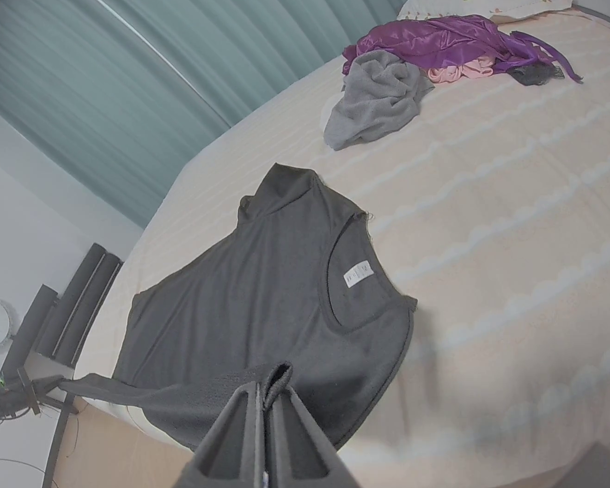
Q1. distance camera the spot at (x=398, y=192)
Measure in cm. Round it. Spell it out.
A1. thirty-one centimetres

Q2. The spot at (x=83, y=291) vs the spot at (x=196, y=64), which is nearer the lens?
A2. the spot at (x=196, y=64)

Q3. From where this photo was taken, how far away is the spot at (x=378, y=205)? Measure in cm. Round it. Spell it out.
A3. thirty-one centimetres

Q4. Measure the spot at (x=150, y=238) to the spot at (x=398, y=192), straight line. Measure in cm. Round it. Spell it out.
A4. ninety-three centimetres

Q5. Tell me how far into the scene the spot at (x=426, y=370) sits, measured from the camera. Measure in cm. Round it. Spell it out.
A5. seventeen centimetres

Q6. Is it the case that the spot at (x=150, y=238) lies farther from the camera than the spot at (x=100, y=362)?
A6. yes

